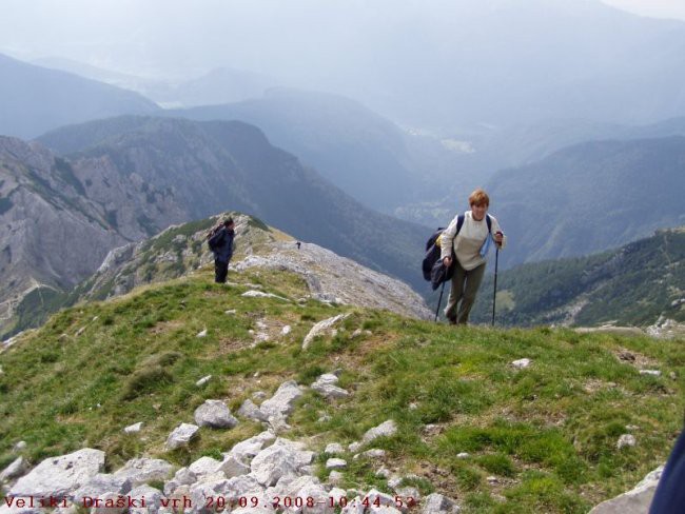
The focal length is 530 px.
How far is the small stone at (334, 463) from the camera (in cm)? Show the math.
Edges: (325, 463), (346, 463)
Physical size ≈ 37.4 cm
Apparent size = 346 - 325 = 21 px
Distance from the camera = focal length · physical size / apparent size = 530 · 37.4 / 21 = 943.9 cm
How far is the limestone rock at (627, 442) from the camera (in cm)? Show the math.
Edges: (617, 441), (636, 441)
Physical size ≈ 32.4 cm
Apparent size = 636 - 617 = 19 px
Distance from the camera = focal length · physical size / apparent size = 530 · 32.4 / 19 = 903.8 cm
